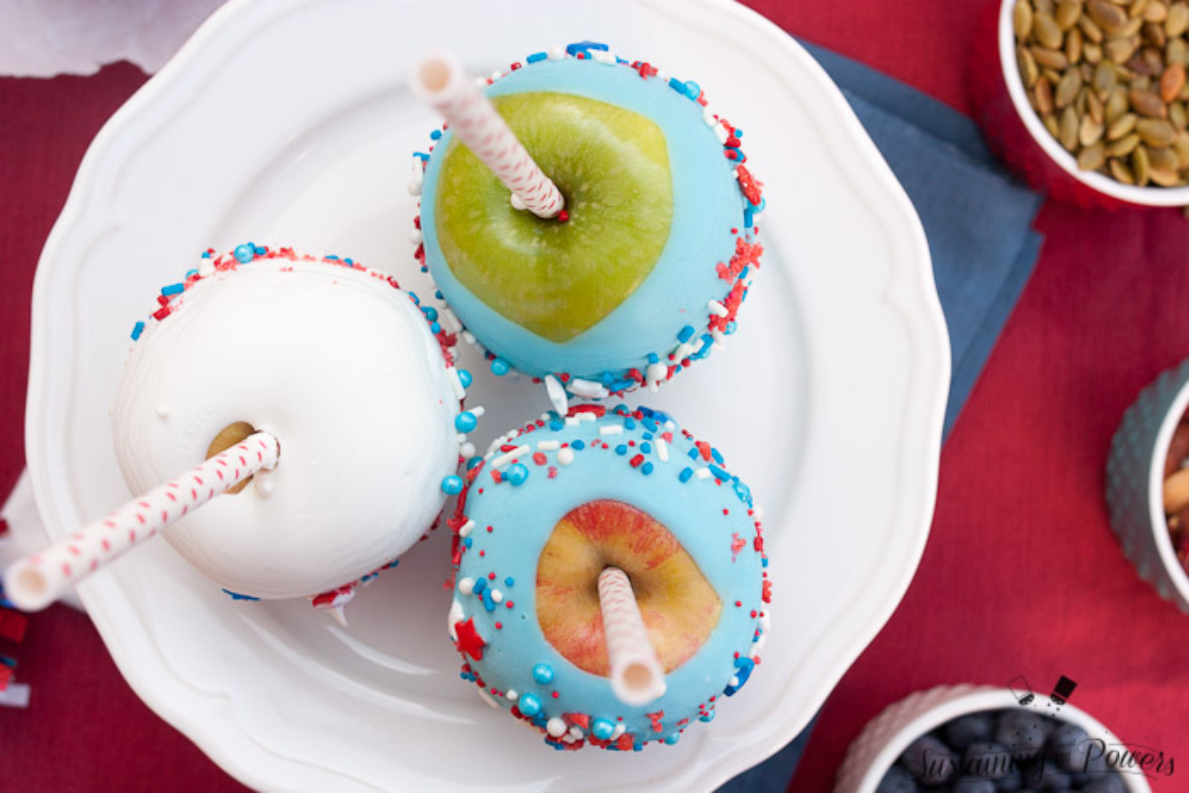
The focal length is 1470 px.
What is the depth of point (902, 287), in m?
0.411
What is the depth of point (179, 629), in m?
0.409
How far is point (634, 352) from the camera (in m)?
0.365
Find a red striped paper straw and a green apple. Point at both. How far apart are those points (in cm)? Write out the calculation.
Red striped paper straw: pixel (484, 131), depth: about 26.9 cm
Green apple: pixel (574, 245), depth: about 34.7 cm
Difference in the image plane: about 2.0 cm
Depth difference = 34.7 - 26.9 = 7.8 cm
Straight-line distance = sqrt(difference in the image plane^2 + depth difference^2) = sqrt(2.0^2 + 7.8^2) = 8.1 cm
